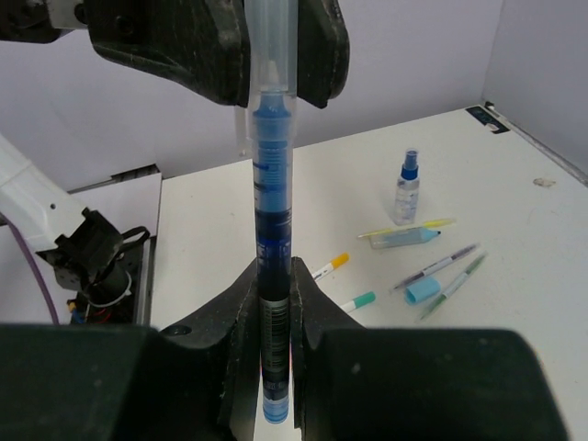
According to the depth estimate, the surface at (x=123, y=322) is 497 mm from the camera.
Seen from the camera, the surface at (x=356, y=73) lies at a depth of 718 mm.
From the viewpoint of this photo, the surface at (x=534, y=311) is 436 mm away.
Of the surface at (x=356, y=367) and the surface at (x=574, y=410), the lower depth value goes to the surface at (x=356, y=367).
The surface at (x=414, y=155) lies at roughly 477 mm from the camera.
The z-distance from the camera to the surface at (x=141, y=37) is 110 mm.
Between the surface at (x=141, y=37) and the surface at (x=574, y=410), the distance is 481 mm.
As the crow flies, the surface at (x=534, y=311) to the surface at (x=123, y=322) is 536 mm.
